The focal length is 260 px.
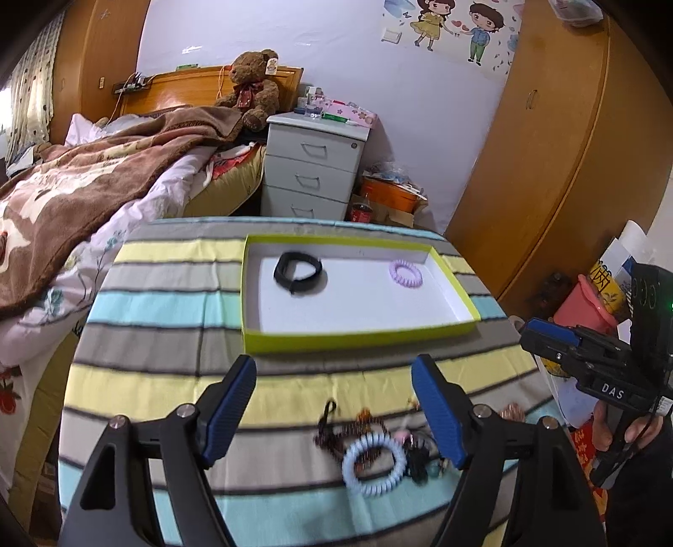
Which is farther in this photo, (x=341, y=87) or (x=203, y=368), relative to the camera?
(x=341, y=87)

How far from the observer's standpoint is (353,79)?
3.388ft

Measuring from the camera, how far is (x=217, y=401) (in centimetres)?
8.0

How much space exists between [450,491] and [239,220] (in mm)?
442

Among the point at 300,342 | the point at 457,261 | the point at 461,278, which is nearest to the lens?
the point at 300,342

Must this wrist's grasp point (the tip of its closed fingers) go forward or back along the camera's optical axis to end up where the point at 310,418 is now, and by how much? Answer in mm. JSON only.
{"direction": "forward", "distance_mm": 66}

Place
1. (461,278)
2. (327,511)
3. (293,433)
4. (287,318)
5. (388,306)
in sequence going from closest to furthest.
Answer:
(327,511) < (293,433) < (287,318) < (388,306) < (461,278)

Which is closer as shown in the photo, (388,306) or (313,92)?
(388,306)

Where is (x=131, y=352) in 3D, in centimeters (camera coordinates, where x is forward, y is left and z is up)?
(18.8, 19.4, -6.1)

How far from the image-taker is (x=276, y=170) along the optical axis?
980mm

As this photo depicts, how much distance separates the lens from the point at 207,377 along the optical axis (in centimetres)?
19.9

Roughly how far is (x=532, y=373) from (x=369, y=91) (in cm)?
141.2

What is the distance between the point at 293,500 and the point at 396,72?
1.577 meters

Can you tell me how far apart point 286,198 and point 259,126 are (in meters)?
0.349

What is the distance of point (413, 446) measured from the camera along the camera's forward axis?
17.7cm

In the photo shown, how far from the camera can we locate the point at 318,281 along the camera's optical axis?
12.08 inches

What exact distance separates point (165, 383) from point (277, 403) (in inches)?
4.05

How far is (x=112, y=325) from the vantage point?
0.655 ft

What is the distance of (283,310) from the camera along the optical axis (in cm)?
27.0

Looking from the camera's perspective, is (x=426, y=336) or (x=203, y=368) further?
(x=426, y=336)

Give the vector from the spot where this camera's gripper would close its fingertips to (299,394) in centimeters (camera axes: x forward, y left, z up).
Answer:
(8.0, 2.8, -5.6)

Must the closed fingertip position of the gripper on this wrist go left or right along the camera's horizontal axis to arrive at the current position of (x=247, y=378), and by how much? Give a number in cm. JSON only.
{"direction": "left", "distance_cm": 3.7}

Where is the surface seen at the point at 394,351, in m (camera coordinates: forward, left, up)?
(0.266, -0.066, -0.067)

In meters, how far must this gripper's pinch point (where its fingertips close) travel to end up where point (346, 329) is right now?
0.141

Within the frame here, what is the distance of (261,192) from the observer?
105.8 cm

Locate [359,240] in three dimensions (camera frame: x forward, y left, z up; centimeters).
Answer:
(35.2, -3.7, 6.7)

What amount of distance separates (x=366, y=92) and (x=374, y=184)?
543 mm
